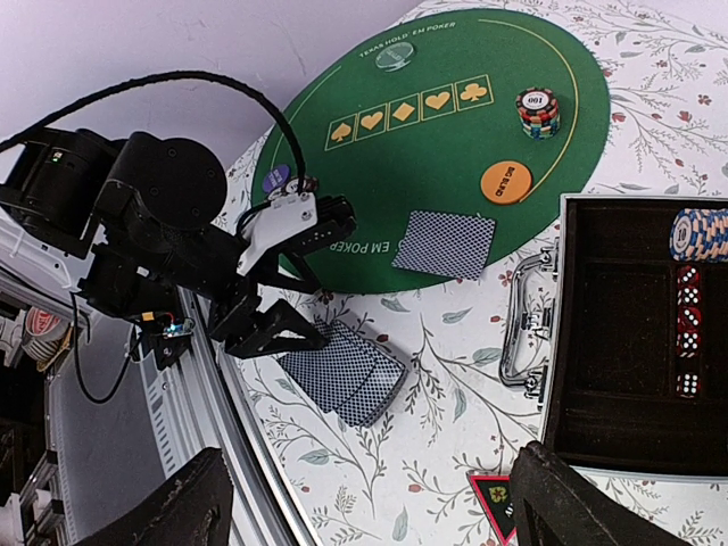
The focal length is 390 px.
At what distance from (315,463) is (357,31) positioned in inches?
26.98

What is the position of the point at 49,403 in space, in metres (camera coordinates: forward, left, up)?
(0.655, 0.734, -0.307)

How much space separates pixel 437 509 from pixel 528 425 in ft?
0.304

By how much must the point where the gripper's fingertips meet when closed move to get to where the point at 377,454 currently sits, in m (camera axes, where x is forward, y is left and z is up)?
(0.201, -0.008, -0.098)

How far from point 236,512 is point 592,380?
1.145 ft

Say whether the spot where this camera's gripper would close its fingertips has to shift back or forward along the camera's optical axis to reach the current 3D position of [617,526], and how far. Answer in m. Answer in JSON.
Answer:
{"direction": "back", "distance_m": 0.043}

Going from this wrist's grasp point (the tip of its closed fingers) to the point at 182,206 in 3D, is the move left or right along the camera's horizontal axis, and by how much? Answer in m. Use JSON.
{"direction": "left", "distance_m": 0.103}

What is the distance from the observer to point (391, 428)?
29.9 centimetres

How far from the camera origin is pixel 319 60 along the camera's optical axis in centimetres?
62.8

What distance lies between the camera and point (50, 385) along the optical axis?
26.86 inches

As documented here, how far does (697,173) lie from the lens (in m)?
0.249

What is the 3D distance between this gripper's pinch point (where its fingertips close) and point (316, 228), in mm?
204

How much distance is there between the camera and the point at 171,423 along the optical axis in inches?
16.55

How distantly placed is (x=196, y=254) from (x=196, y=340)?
23.9 centimetres

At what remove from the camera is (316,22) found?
1.900 ft

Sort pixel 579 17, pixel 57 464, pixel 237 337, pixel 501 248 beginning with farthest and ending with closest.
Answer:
1. pixel 57 464
2. pixel 579 17
3. pixel 501 248
4. pixel 237 337

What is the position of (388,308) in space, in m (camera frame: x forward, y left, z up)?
(0.350, -0.020, -0.034)

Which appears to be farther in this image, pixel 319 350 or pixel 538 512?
pixel 319 350

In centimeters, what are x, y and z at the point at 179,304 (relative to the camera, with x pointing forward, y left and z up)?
(50.4, 26.4, -4.7)

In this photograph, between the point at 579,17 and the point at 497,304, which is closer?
the point at 497,304

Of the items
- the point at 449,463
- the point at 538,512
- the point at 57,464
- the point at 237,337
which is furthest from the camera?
the point at 57,464

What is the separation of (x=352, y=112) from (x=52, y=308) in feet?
2.255

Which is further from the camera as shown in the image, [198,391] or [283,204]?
[198,391]

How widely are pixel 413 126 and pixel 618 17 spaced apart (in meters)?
0.327

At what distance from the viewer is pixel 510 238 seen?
318 millimetres

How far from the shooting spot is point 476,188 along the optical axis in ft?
1.170

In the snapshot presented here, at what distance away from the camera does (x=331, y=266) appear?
15.78 inches
